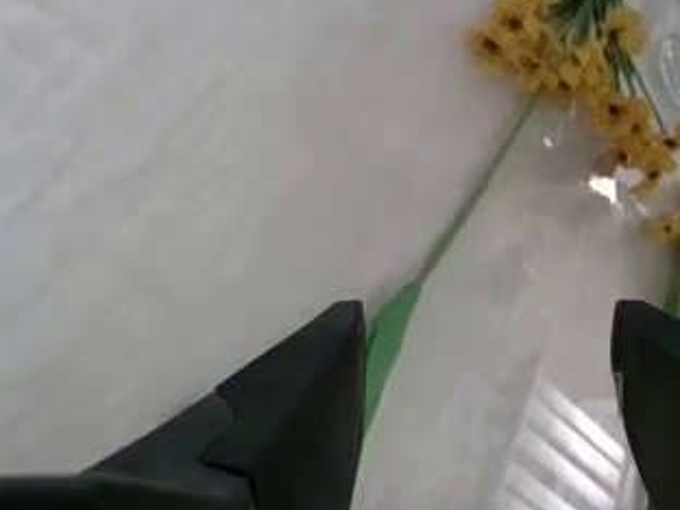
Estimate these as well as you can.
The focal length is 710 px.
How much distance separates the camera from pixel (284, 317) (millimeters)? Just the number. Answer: 298
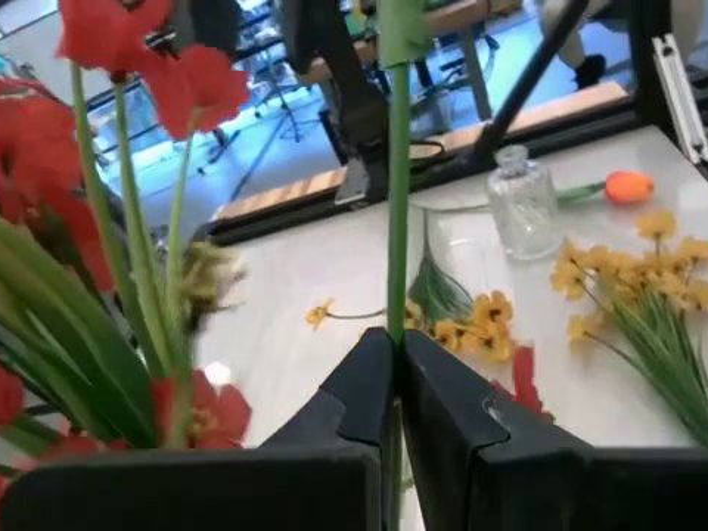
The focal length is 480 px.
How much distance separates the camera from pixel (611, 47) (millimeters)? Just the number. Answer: 2402
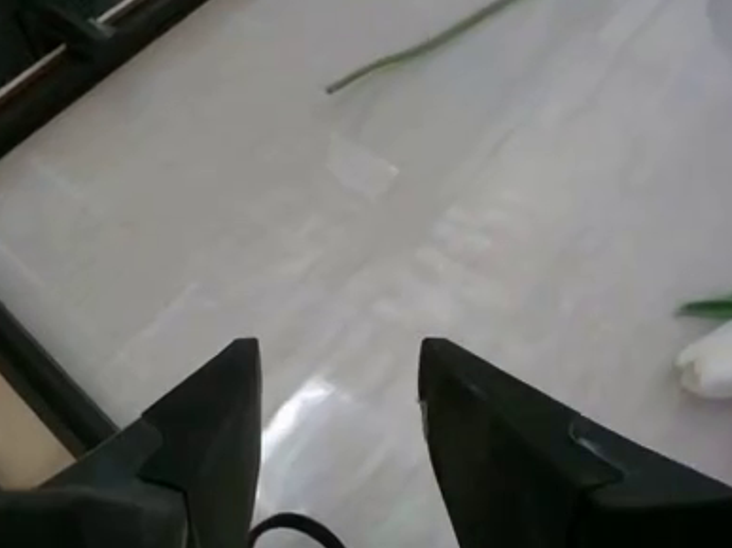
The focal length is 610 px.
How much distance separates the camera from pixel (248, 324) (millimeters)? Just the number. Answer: 310
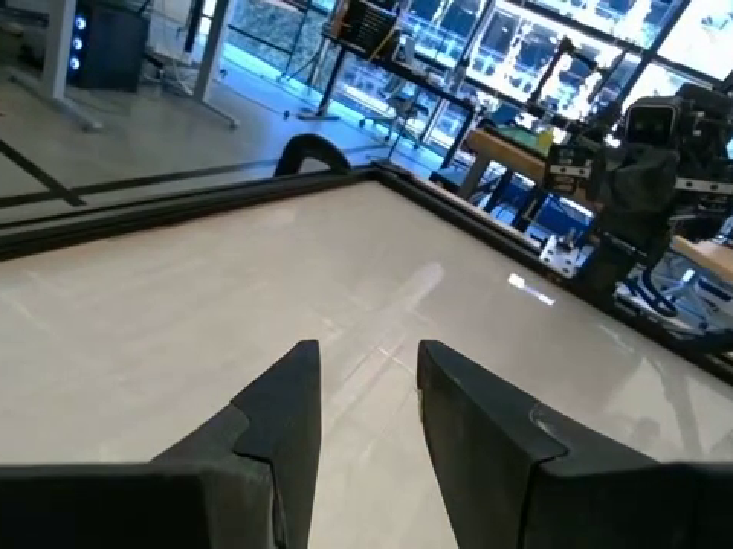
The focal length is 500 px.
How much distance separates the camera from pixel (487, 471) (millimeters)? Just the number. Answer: 72
